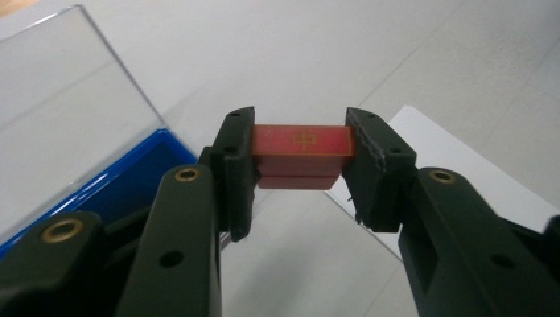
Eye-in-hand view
Q: How far from the camera would you say pixel (70, 169) is (cm)? Round it. Say it as you would aloud.
A: Twenty centimetres.
Q: Say how far pixel (431, 159) is from pixel (105, 87). Report lengths in cm. Round it. Say it as you would aloud.
A: Twenty-six centimetres.
Q: what depth is pixel (103, 153) at
Report lengths in cm. Round it. Say it as you would aloud.
A: Twenty-one centimetres.
Q: Estimate the camera's range to pixel (431, 159). Report lengths in cm. Round it. Say it as you would aloud.
A: Twenty-one centimetres.
Q: Camera distance of pixel (322, 192) (cm)? Round it. Say it as you would aloud.
A: Twenty centimetres.
Q: From the camera, how far is pixel (20, 105) (cm)? Round it. Say it as you would aloud.
A: Twenty-two centimetres.
Q: Estimate depth: pixel (373, 288). Report lengths in cm. Round it. Say it as you would aloud.
A: Seventeen centimetres.
Q: Estimate the camera's range to pixel (105, 87). Report lengths in cm. Round it. Say it as you would aloud.
A: Twenty-three centimetres.
